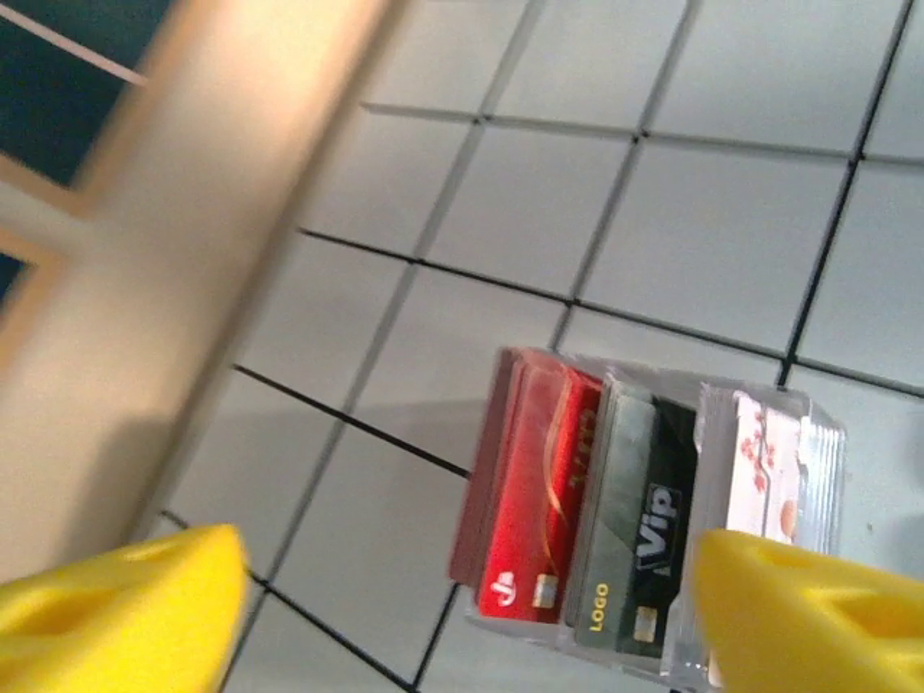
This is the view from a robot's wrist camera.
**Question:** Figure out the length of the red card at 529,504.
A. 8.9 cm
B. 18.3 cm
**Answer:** A

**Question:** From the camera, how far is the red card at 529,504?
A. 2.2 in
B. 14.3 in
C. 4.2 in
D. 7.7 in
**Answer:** D

